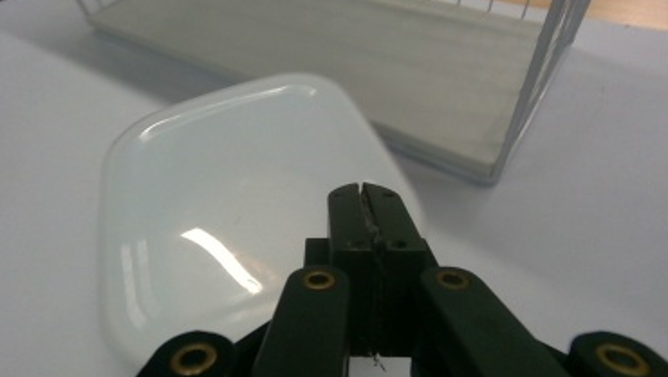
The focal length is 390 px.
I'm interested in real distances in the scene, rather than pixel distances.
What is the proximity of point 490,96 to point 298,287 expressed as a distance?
0.720 ft

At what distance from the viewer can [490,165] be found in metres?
0.214

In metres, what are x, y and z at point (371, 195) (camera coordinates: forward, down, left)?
(0.111, 0.002, -0.010)

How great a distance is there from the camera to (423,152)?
0.767ft

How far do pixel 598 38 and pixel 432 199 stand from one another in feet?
0.665

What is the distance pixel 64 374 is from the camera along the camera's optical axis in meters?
0.178

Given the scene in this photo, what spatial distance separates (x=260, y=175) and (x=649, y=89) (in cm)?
25.9

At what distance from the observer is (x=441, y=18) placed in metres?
0.310

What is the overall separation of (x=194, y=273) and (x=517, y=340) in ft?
0.519

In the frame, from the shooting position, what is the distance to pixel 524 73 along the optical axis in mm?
260

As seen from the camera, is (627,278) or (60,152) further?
(60,152)

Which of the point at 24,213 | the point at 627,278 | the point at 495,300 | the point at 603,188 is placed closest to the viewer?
the point at 495,300

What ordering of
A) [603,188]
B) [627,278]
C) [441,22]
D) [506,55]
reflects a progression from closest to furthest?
[627,278], [603,188], [506,55], [441,22]

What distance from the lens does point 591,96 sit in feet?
0.854

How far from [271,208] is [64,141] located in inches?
7.23

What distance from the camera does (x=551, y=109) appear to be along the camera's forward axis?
0.256 m

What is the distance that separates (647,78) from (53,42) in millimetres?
499

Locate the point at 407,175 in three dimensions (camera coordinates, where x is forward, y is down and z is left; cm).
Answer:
(23.3, -0.7, -4.3)

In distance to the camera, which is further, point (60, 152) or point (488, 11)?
point (488, 11)

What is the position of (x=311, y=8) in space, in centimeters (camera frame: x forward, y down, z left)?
(33.9, -15.6, 2.0)

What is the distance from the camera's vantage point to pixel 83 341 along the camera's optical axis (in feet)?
0.614

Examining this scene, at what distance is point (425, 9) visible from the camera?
1.055 ft
